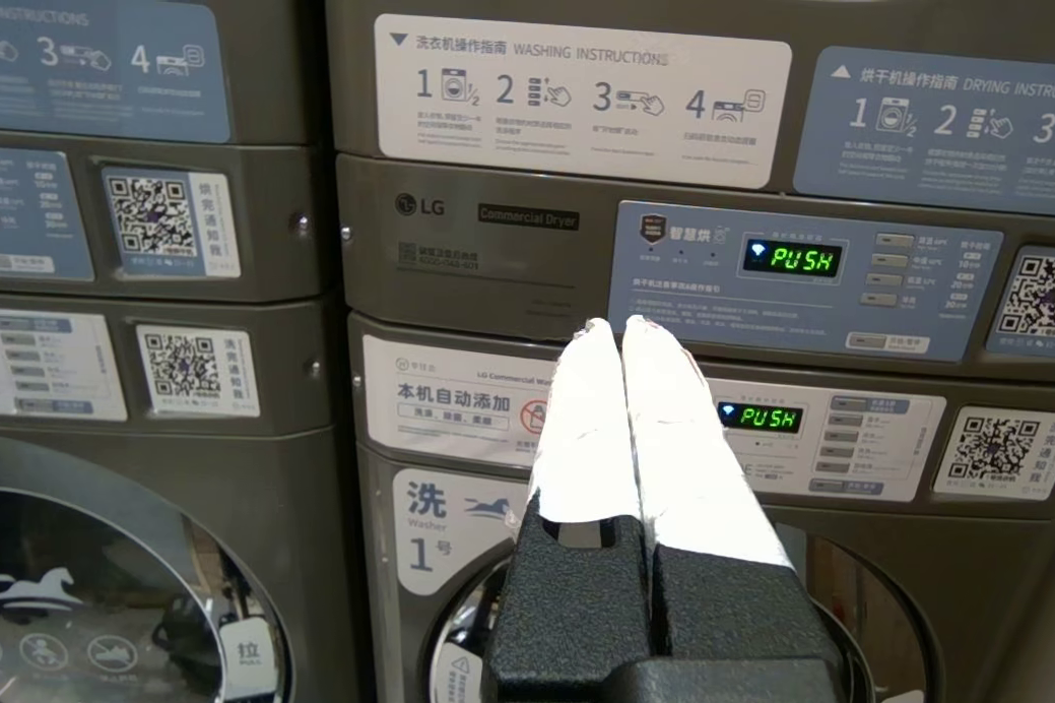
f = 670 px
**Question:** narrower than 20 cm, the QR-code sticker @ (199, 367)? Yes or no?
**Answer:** yes

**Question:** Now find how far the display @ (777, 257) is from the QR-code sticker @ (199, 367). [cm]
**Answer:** 50.4 cm

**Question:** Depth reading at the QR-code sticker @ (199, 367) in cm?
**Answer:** 59.4 cm

